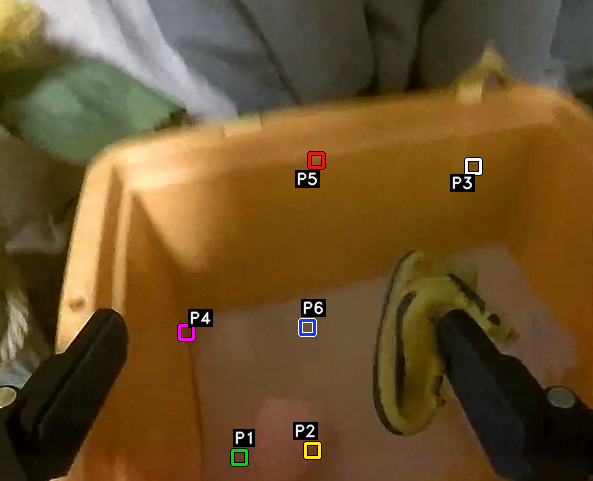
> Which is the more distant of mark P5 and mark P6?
Mark P6
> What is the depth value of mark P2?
21.3 cm
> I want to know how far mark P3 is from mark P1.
22.7 cm
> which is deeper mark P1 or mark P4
Mark P4
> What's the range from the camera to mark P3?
24.2 cm
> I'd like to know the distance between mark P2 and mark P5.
16.2 cm
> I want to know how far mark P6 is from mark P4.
8.1 cm
